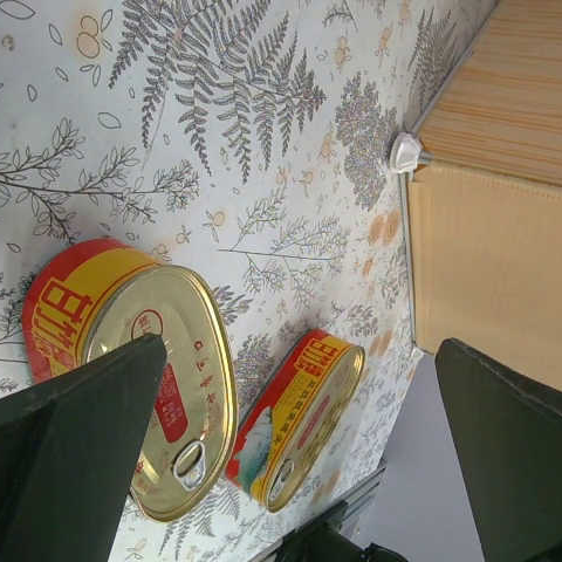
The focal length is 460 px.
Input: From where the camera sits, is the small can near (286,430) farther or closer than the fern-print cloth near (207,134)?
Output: Farther.
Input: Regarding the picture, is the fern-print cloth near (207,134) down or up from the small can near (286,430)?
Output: Up.
